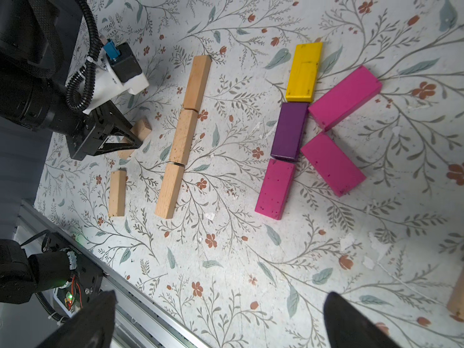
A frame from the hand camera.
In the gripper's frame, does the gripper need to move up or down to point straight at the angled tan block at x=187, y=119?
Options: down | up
up
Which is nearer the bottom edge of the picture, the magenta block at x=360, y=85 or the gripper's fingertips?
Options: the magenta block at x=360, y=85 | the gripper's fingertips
the gripper's fingertips
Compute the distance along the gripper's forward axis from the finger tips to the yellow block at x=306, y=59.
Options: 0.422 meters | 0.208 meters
0.208 meters
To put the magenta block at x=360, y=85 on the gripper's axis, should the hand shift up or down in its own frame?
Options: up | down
up
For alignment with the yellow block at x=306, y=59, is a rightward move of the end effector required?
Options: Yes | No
Yes
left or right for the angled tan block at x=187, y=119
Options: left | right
left
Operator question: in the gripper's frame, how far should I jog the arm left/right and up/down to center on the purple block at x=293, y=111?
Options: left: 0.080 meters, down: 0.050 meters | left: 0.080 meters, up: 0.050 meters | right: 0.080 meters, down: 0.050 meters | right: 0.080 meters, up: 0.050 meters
right: 0.080 meters, up: 0.050 meters
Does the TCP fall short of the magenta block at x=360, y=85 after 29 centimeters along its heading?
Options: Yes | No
No
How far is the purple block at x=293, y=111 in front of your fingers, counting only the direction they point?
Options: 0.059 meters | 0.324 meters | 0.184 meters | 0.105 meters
0.184 meters
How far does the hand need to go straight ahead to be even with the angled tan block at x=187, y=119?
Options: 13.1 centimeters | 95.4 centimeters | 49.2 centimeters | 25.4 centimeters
25.4 centimeters
